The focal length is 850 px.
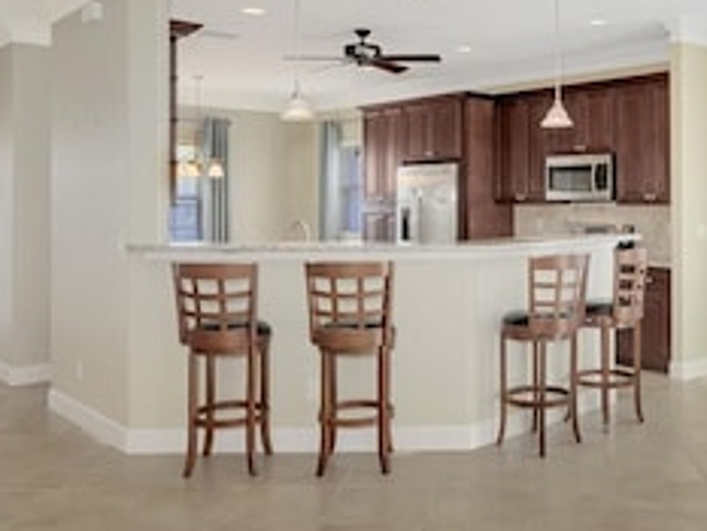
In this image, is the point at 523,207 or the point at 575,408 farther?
the point at 523,207

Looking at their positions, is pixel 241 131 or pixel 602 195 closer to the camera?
pixel 602 195

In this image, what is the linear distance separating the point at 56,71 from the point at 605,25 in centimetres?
395

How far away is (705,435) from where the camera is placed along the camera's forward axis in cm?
493

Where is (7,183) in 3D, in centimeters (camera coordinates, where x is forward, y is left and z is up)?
(717, 261, 68)

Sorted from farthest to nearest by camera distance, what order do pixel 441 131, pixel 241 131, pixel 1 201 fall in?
pixel 241 131
pixel 441 131
pixel 1 201

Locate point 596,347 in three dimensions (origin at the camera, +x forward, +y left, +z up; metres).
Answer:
(5.97, -1.76, -0.58)

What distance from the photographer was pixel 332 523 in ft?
12.8

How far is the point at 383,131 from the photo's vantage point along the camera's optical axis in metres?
9.57

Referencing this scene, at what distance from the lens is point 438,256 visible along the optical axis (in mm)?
4832

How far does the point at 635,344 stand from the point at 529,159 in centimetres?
334

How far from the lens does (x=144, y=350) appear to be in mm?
5159

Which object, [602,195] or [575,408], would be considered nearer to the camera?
[575,408]

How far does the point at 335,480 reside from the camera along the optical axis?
4486 millimetres

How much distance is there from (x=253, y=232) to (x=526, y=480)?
23.3 ft

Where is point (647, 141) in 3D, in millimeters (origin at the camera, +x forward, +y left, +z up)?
(7012, -2563, 1076)

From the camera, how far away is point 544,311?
194 inches

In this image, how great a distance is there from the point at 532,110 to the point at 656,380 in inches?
120

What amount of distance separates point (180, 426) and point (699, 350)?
12.9 ft

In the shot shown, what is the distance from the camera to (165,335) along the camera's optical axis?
5.18 metres

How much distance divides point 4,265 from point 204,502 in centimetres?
377

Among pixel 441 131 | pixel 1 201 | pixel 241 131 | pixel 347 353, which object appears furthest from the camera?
pixel 241 131

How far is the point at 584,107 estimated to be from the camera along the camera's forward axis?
7567 millimetres
